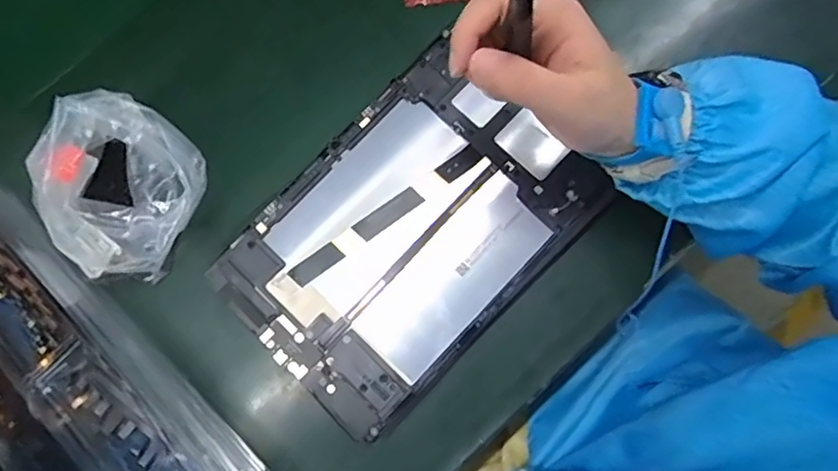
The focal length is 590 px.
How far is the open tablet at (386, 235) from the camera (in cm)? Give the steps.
Edges: (529, 113), (282, 370)
Actual size ≈ 22.5 cm
Size in the image = √((529 − 282)² + (370 − 113)²) = 356 px
Depth = focal length × actual size / size in the image = 590 × 22.5 / 356 = 37.3 cm
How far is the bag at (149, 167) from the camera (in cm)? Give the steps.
Edges: (97, 88), (95, 279)
Actual size ≈ 12.3 cm
Size in the image = √((97 − 95)² + (279 − 88)²) = 191 px
Depth = focal length × actual size / size in the image = 590 × 12.3 / 191 = 38.0 cm
